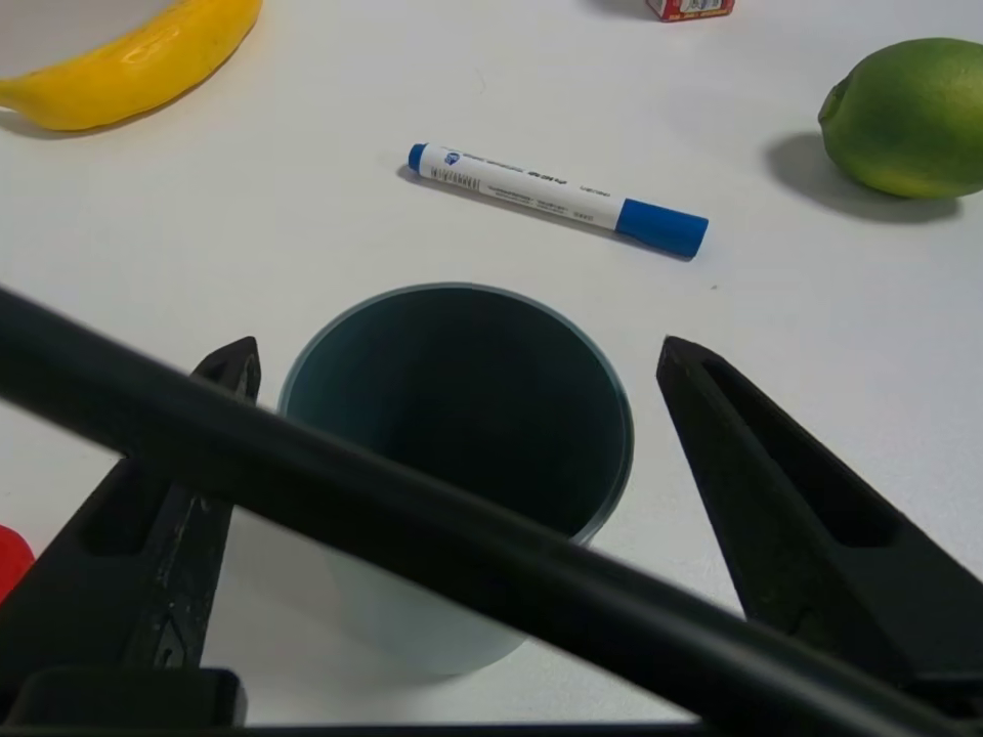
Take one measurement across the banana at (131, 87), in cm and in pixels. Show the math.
Physical size ≈ 4.0 cm
Endpoints: (113, 40), (142, 114)
Apparent size = √((142 - 113)² + (114 - 40)²) = 79 px
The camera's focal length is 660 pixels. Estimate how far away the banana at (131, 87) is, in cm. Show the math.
Distance from the camera = focal length · physical size / apparent size = 660 · 4.0 / 79 = 33.4 cm
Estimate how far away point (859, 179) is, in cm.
31.0
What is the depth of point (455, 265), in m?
0.30
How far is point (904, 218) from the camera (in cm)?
30.8
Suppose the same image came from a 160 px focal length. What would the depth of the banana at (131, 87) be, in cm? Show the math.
Distance from the camera = focal length · physical size / apparent size = 160 · 4.0 / 79 = 8.1 cm
